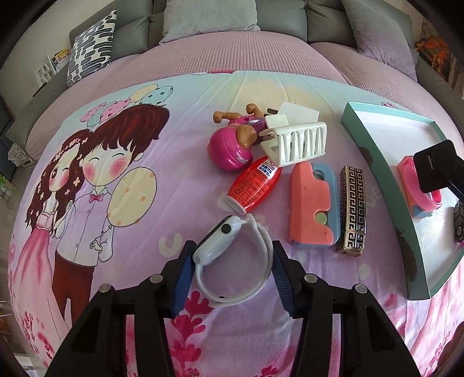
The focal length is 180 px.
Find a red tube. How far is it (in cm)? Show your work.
Position in the image: (255, 185)
Edge pixels: (243, 171), (268, 194)
Apparent span = sqrt((268 - 243)^2 + (194 - 171)^2) = 34 px
Actual span ≈ 2.7 cm
Distance from the camera = focal length * actual span / apparent span = 180 * 2.7 / 34 = 14.3 cm
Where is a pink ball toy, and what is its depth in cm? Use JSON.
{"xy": [232, 144], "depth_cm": 13.2}
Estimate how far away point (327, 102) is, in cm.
19.7
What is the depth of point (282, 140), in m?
0.117
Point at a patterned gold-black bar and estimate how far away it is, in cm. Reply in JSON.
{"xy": [352, 211], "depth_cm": 12.0}
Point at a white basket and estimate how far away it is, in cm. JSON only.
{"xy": [298, 143], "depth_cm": 12.3}
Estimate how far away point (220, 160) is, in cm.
13.8
